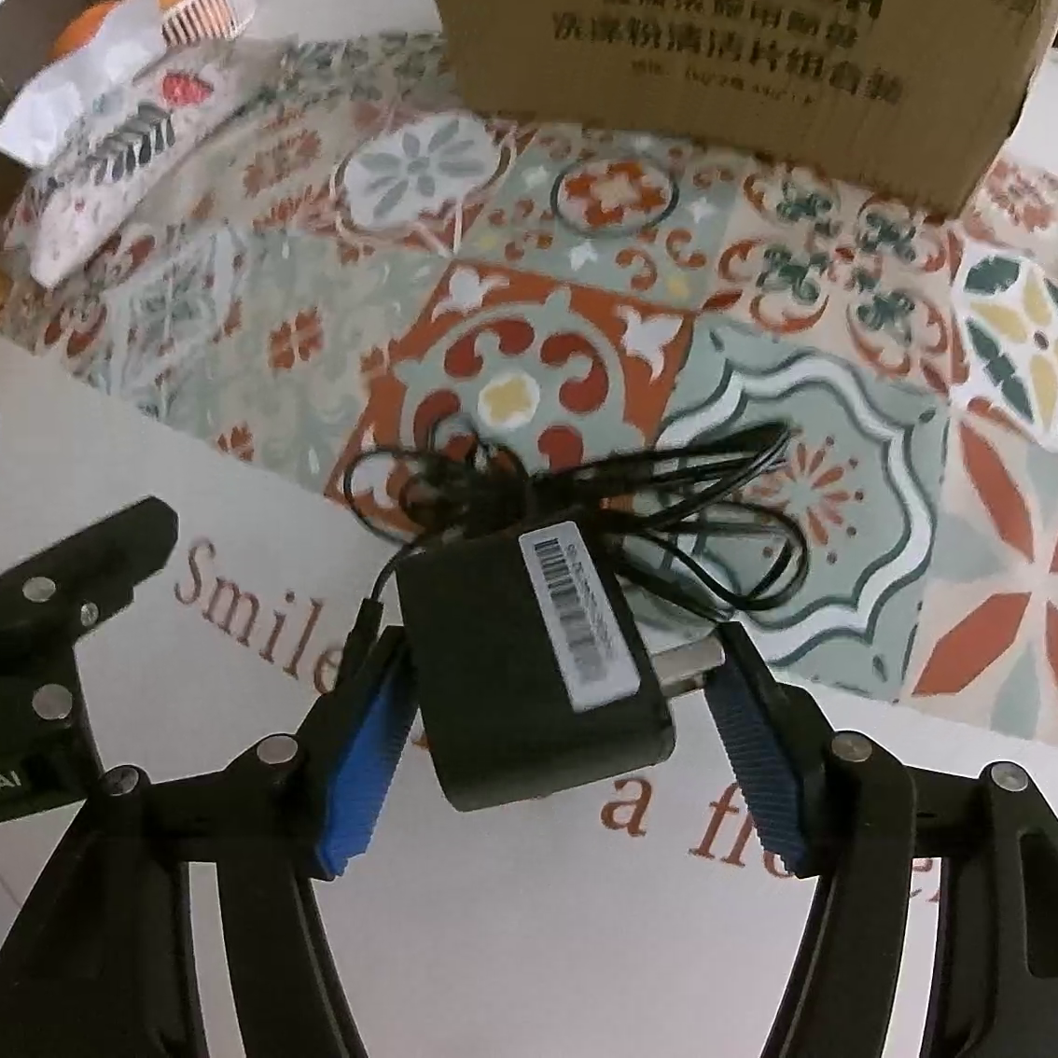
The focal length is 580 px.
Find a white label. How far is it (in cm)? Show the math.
Pixel: (596, 663)
Opposite edges: (545, 625), (610, 604)
Span in the image = sqrt((610 - 545)^2 + (625 - 604)^2) = 68 px
Physical span ≈ 1.2 cm
Distance from the camera = focal length * physical span / span in the image = 580 * 1.2 / 68 = 10.2 cm
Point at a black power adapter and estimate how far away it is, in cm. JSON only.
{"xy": [539, 693], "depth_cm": 9.7}
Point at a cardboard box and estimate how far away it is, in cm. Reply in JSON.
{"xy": [798, 32], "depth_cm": 14.0}
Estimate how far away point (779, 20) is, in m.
0.14
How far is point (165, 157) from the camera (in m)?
0.25
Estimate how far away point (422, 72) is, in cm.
26.1
